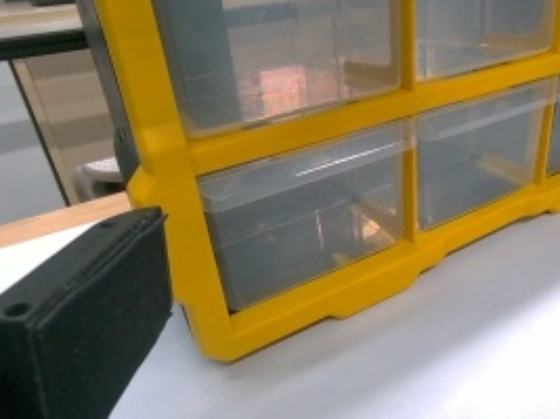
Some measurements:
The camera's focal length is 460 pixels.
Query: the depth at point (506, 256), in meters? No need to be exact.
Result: ~0.29 m
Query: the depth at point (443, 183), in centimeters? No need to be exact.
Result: ~28 cm
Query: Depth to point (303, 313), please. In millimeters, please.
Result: ~245 mm
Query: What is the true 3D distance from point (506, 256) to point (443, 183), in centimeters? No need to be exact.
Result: ~7 cm
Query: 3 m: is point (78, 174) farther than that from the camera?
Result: no
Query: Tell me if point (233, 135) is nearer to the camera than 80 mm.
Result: no
